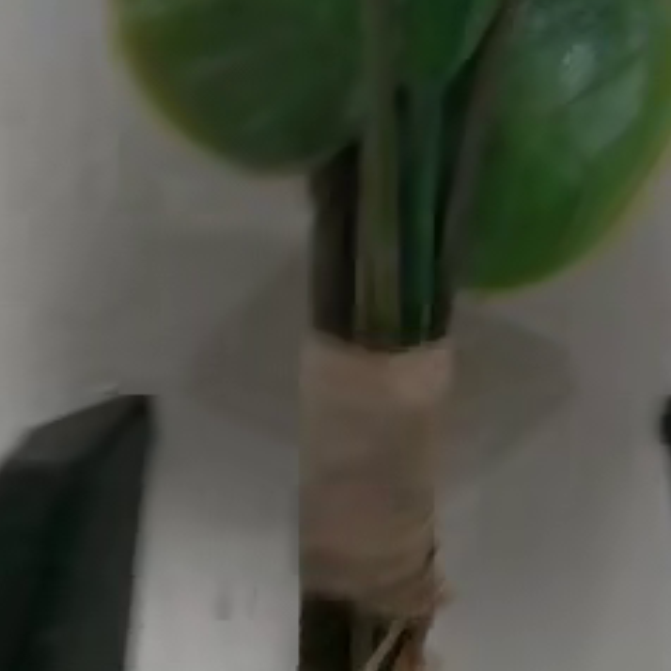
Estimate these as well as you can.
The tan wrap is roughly 0.5in across.
